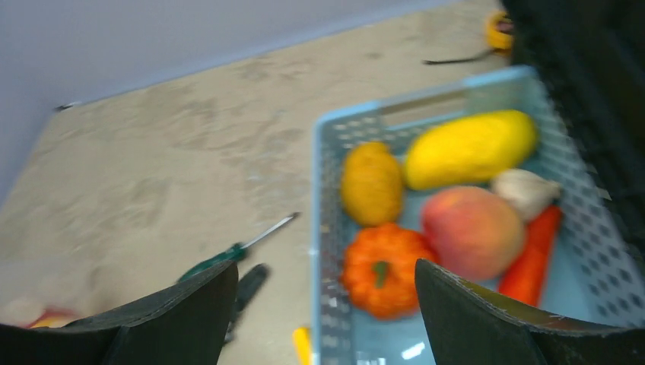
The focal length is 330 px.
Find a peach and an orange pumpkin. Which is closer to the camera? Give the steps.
Peach: at (471, 223), depth ≈ 23.9 cm
Orange pumpkin: at (386, 249), depth ≈ 27.6 cm
Comparison: 23.9 < 27.6
Answer: peach
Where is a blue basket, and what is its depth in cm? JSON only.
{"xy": [594, 292], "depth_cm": 24.5}
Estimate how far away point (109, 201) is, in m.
0.51
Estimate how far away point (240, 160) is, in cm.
45.5
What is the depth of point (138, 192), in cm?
49.6
